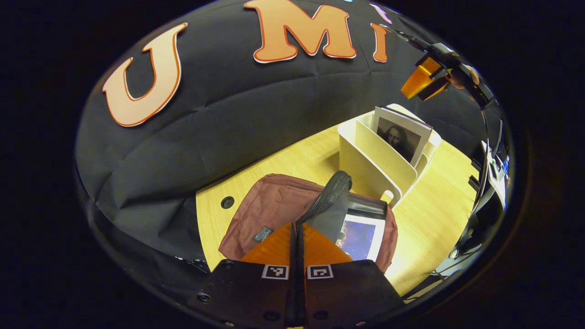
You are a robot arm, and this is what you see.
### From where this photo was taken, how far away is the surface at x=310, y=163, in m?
0.531 m

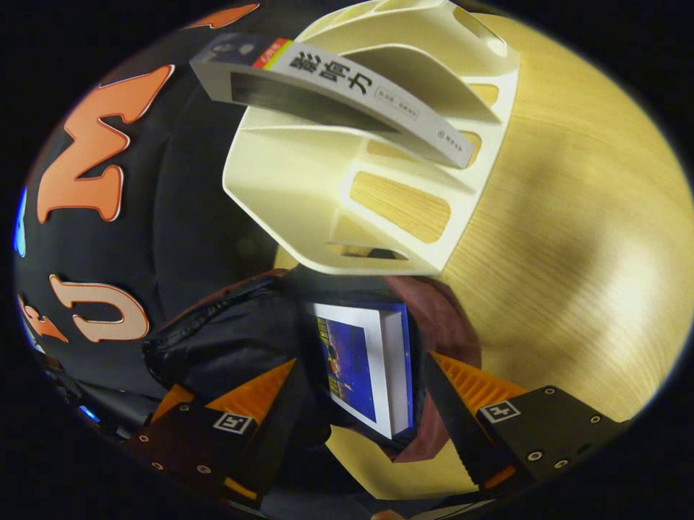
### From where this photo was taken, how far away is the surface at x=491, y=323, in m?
0.162 m

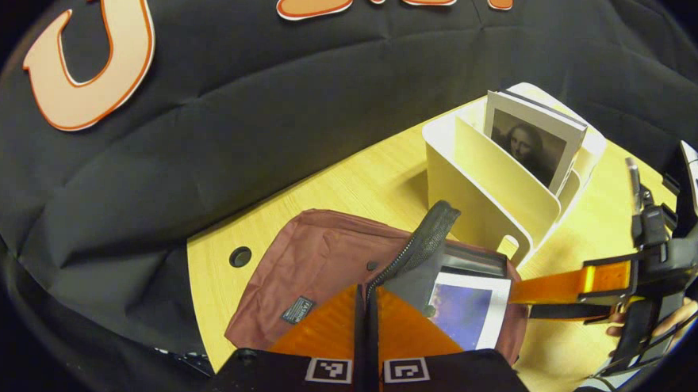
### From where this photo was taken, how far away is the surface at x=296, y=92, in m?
0.379 m

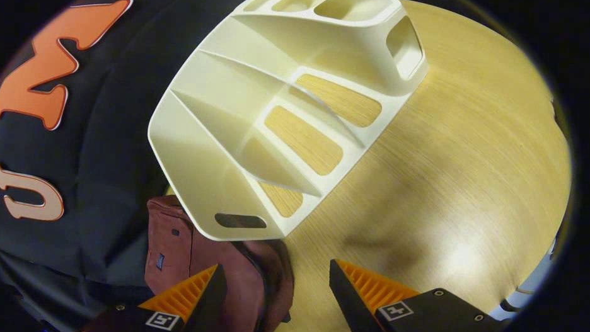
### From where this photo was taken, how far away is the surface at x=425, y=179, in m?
0.178 m

